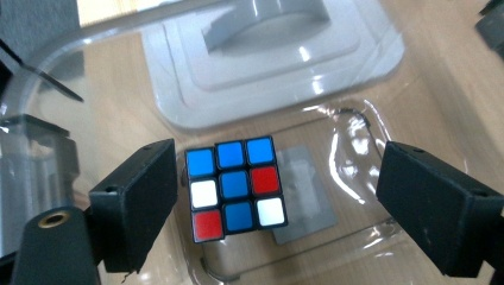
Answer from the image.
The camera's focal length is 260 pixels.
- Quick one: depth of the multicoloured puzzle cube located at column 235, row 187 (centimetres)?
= 15.5
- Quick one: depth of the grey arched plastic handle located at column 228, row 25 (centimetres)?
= 26.0
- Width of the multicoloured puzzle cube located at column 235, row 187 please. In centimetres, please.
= 5.4
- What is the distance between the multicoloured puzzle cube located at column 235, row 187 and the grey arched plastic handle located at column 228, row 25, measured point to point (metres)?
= 0.180
